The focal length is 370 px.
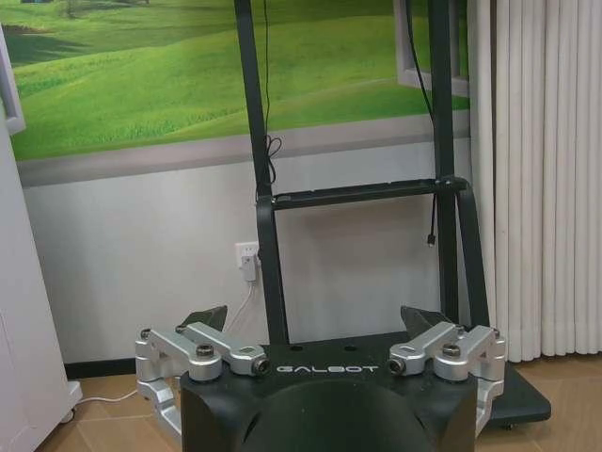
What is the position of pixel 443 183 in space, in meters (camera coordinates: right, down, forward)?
(0.372, -0.115, 0.929)

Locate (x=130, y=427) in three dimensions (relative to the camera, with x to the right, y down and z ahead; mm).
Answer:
(-469, 562, 1036)

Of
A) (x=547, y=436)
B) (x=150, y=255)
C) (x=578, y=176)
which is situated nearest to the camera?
(x=547, y=436)

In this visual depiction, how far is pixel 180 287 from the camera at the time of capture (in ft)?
4.111

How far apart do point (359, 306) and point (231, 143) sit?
0.683 meters

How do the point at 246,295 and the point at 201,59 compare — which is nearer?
the point at 201,59

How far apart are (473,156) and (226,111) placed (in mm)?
755

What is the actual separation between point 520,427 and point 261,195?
2.873 ft

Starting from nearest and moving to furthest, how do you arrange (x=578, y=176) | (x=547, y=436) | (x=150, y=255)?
(x=547, y=436) < (x=578, y=176) < (x=150, y=255)

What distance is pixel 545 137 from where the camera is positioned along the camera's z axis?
1.002 meters

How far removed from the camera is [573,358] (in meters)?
1.128

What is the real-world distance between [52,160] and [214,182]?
0.528 metres

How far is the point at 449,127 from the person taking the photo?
1025mm

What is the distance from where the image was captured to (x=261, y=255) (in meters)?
0.937

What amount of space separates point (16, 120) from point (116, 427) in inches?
38.81

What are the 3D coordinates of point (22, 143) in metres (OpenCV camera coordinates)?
(-0.874, -0.271, 1.168)

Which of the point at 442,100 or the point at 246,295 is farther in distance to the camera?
the point at 246,295

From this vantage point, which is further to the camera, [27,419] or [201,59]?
[201,59]

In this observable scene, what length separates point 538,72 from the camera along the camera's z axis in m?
0.973

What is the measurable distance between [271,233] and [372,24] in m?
0.698

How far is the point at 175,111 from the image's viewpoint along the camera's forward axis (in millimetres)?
1144

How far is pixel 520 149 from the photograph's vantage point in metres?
1.005

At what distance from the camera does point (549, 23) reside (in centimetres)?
95.1
